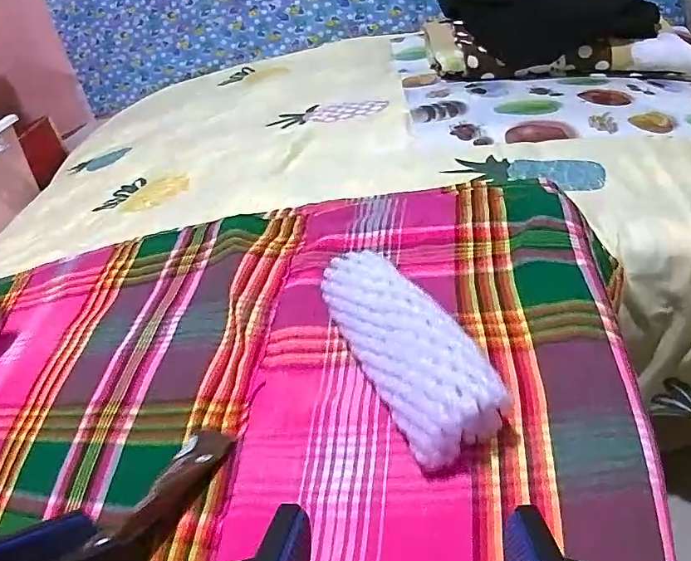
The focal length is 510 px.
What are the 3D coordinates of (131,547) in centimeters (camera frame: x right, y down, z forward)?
(-8.0, 9.1, 15.3)

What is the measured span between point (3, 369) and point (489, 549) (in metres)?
0.347

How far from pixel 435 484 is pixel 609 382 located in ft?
0.276

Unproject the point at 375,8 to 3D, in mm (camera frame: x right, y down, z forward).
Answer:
(54, -687, 1142)

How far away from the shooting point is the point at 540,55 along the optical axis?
80.3cm

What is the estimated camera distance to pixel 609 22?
76.5 centimetres

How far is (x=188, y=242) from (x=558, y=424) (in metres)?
0.280

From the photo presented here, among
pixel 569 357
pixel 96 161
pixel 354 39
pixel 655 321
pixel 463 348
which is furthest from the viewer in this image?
pixel 354 39

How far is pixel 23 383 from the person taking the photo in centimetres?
28.9

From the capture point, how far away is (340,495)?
174 mm

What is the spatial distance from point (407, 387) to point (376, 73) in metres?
0.929

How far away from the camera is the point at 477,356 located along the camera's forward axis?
17.1cm

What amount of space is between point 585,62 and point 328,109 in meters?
0.463

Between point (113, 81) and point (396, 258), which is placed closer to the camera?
point (396, 258)

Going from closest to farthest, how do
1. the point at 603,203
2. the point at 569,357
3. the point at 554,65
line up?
the point at 569,357, the point at 603,203, the point at 554,65

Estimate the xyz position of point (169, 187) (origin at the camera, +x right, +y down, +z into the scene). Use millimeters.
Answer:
(-255, -143, 705)

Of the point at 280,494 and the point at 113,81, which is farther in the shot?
the point at 113,81

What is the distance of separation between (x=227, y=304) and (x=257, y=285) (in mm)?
20

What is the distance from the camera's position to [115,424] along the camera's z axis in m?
0.236

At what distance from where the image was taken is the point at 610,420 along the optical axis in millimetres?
171

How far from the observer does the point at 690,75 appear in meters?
0.756

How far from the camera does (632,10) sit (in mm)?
759

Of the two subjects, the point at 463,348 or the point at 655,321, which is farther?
the point at 655,321
